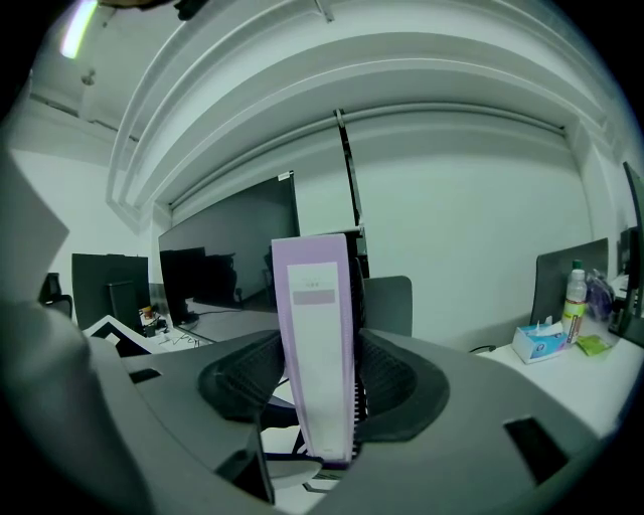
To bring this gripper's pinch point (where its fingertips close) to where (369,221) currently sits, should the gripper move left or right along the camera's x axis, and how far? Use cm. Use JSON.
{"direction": "right", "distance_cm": 20.9}

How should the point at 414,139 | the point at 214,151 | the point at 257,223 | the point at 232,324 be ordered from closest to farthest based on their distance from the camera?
the point at 257,223
the point at 232,324
the point at 414,139
the point at 214,151

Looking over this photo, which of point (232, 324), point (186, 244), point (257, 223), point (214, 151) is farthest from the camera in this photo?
point (214, 151)

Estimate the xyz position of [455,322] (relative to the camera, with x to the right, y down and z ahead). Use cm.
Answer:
(56.3, 28.5, 48.0)

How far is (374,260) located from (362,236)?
0.11 m

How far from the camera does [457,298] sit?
48.2 centimetres

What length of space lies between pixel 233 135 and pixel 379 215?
2.900 feet

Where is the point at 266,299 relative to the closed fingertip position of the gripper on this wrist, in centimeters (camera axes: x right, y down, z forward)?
(-8.7, 2.5, 14.3)

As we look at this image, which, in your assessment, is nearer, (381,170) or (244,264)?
(244,264)

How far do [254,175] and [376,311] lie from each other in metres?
0.93

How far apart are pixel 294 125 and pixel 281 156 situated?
18.5 cm

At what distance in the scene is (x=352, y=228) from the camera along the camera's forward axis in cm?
61.9

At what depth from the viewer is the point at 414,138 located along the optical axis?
0.52 metres

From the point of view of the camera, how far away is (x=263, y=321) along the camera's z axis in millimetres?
254

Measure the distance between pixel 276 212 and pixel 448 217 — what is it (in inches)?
25.12

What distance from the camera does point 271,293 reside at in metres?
0.25

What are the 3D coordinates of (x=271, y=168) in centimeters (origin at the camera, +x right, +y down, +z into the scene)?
(-27.4, -47.8, 76.0)

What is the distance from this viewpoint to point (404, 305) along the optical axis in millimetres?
306

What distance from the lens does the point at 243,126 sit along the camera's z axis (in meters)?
0.61

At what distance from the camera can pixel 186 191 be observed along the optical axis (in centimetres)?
104.6

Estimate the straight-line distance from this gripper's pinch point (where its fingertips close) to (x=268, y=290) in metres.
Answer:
0.16

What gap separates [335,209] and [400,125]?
523 millimetres

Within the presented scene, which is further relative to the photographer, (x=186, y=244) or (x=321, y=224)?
(x=321, y=224)

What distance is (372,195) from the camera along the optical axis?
593mm

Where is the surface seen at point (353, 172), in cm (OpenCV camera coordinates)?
(14.8, -36.4, 62.2)

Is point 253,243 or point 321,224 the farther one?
point 321,224

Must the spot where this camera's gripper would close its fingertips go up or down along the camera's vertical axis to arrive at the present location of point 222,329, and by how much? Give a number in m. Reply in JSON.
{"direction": "down", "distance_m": 0.122}
